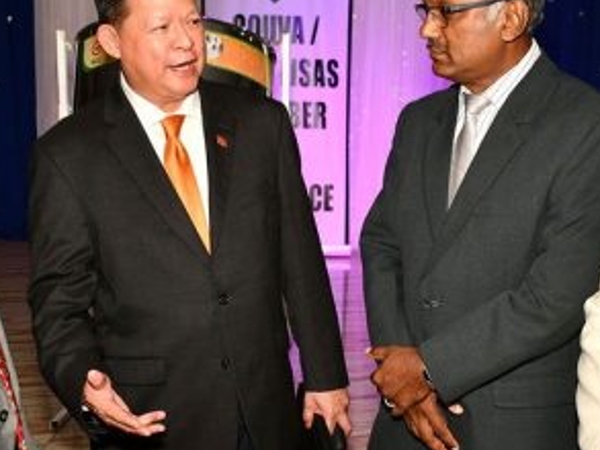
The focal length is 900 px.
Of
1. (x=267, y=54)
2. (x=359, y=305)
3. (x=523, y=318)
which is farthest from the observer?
(x=359, y=305)

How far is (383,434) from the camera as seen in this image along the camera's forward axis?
6.61ft

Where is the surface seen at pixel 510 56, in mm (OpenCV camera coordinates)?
(437, -349, 1865)

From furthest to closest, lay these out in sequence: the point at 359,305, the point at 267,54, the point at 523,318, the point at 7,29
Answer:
1. the point at 7,29
2. the point at 359,305
3. the point at 267,54
4. the point at 523,318

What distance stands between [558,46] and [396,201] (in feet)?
20.3

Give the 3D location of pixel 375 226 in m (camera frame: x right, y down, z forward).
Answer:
(0.18, 0.00, 2.12)

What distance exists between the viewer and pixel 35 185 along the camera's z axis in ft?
6.12

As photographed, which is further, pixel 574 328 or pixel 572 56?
pixel 572 56

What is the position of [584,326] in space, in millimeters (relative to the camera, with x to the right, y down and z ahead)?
(532, 189, 1655)

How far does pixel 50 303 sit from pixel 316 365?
1.91 ft

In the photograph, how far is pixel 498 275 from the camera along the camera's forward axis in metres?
1.80

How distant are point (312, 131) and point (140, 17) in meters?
5.47

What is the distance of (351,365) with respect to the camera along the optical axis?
439 cm

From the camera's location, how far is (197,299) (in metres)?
1.84

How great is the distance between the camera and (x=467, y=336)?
5.72 ft

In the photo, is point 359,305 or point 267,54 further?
point 359,305

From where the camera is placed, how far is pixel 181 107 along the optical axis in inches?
76.3

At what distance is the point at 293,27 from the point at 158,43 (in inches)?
219

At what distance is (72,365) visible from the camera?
5.81 feet

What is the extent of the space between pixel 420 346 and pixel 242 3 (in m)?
5.79

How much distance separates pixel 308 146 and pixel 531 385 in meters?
5.59

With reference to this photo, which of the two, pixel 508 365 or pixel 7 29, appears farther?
pixel 7 29

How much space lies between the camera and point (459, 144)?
6.40ft
